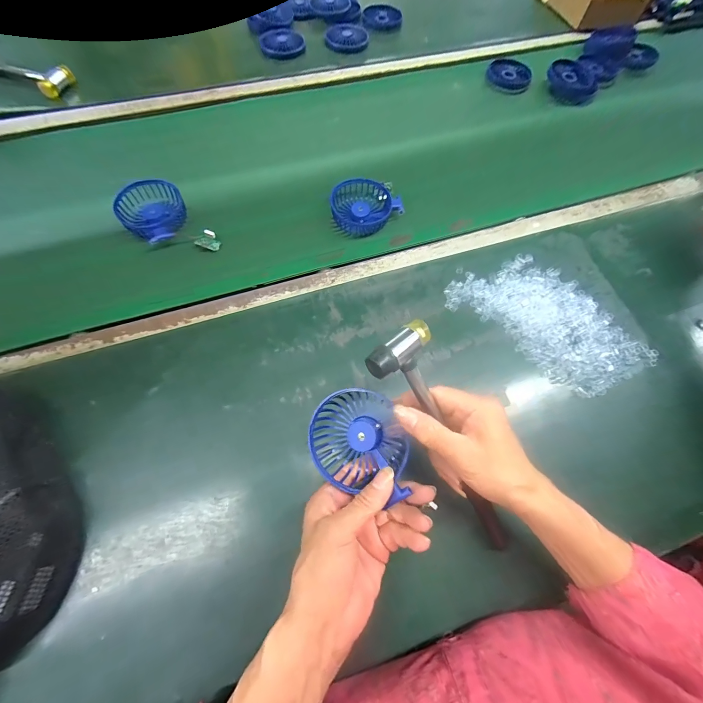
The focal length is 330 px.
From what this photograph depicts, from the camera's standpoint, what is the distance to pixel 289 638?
0.222 metres

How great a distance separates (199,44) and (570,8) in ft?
2.760

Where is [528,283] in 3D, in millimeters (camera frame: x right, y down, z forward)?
(242, -93, 454)

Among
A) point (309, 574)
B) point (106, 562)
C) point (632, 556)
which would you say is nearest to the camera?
point (309, 574)

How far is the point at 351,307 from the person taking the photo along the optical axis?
1.433ft

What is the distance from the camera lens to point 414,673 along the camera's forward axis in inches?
9.91

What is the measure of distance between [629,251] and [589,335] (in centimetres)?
17.7

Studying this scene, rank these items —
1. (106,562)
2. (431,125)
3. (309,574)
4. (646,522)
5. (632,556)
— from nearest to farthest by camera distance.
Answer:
(309,574) < (632,556) < (106,562) < (646,522) < (431,125)

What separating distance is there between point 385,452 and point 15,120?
2.567 ft

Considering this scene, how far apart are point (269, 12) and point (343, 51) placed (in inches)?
6.78

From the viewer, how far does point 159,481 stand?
1.125 ft

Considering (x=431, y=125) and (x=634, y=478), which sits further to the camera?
(x=431, y=125)

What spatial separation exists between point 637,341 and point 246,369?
500 mm

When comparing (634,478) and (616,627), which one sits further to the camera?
(634,478)

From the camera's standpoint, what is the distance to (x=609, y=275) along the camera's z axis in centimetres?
47.7

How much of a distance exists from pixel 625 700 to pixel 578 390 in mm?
282

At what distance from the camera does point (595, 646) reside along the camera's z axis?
28.2 cm

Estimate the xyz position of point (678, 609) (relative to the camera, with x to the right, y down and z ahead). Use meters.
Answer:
(0.232, 0.183, 0.236)

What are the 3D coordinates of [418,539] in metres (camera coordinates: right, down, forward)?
(0.049, 0.137, 0.244)

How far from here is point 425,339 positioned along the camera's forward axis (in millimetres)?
275

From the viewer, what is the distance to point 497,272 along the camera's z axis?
0.464 m

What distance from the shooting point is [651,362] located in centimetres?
42.2

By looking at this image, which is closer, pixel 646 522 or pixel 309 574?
pixel 309 574
